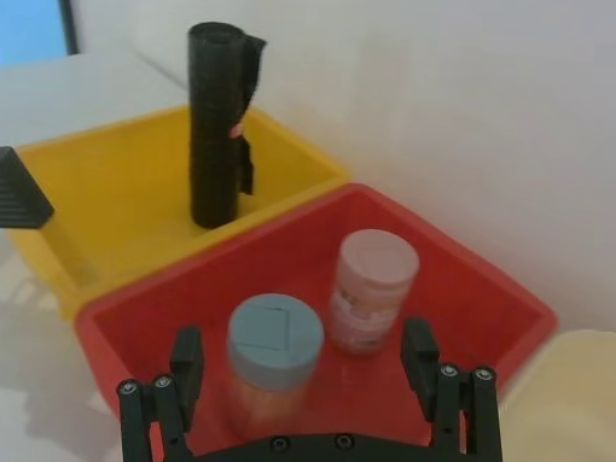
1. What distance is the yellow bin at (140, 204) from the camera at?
roughly 16.6 in
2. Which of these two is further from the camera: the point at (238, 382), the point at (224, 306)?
the point at (224, 306)
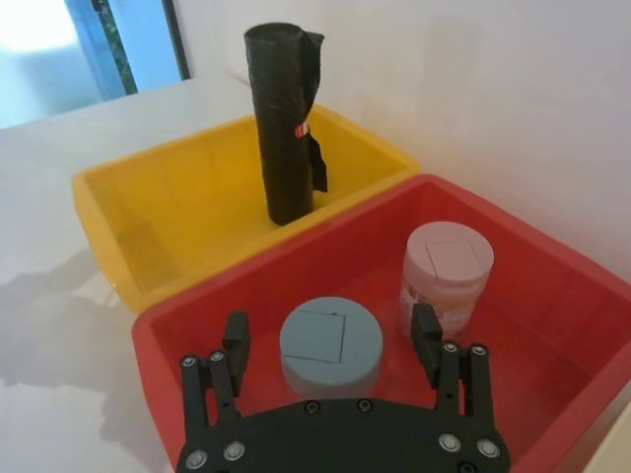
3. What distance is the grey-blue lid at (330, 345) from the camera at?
roughly 7.1 in
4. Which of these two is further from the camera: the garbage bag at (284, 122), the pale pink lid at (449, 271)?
the garbage bag
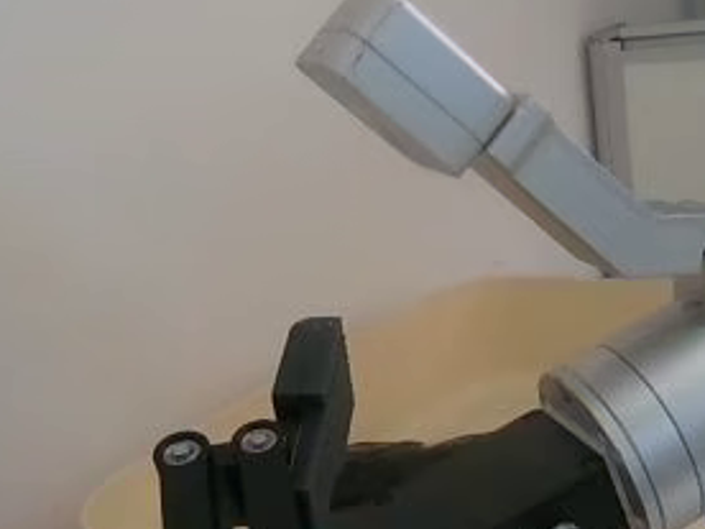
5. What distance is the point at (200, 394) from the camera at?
roughly 22.1 in
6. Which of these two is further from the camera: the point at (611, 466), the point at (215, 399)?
the point at (215, 399)
